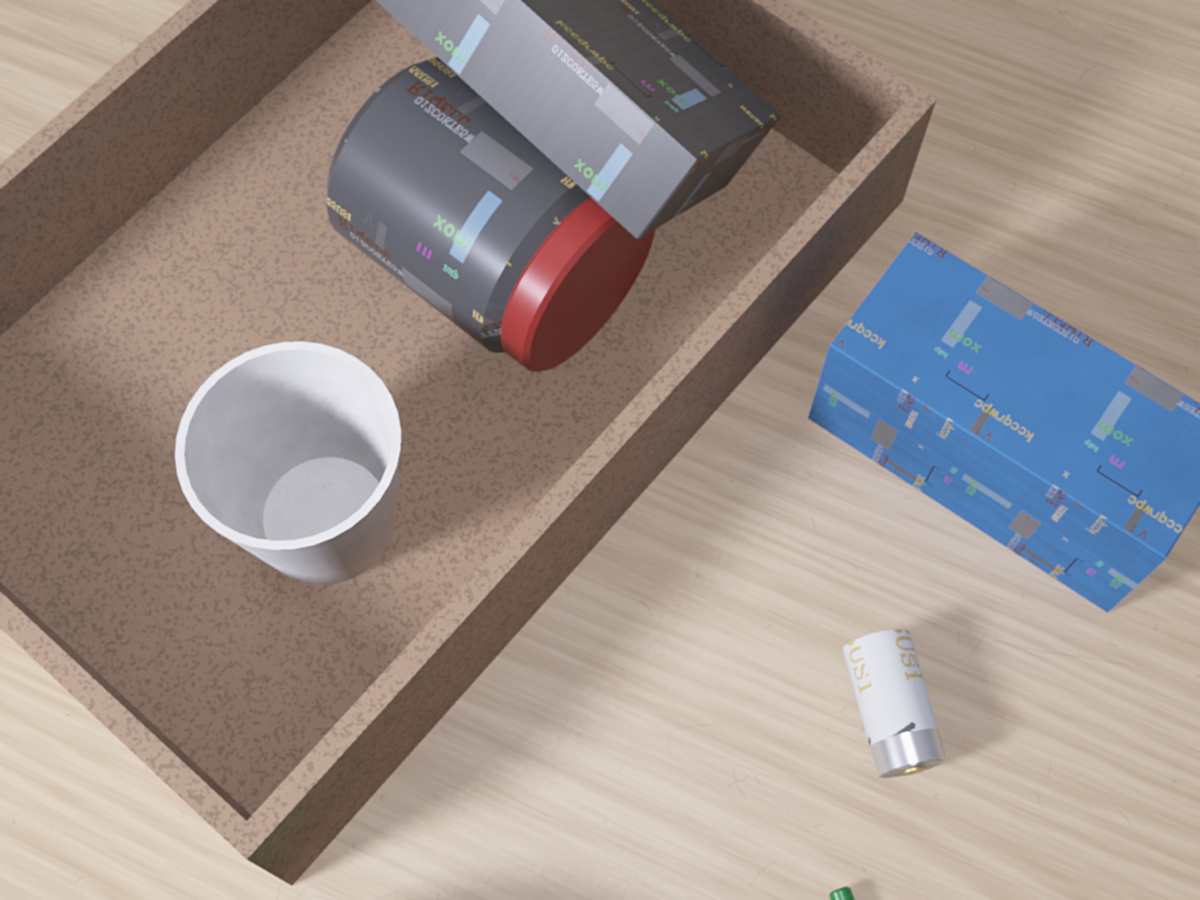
Guess how far the box seen at (1015, 422) is from the lens.
(A) 104.0 cm
(B) 54.9 cm
=> B
Calculate the distance from the jar seen at (479, 219) to the box seen at (1015, 422).
(A) 9.7 cm
(B) 21.0 cm
=> B
Does the jar seen at (479, 219) fall at a range of less than 100 cm from the camera?
(A) No
(B) Yes
=> B
Can you tell how far the surface at (163, 133) is from the camera?
(A) 64.2 cm
(B) 138.0 cm
(C) 43.8 cm
(D) 94.1 cm
=> A
Let me know the depth of the battery seen at (894, 703).
(A) 117.8 cm
(B) 26.1 cm
(C) 250.3 cm
(D) 55.4 cm
=> D
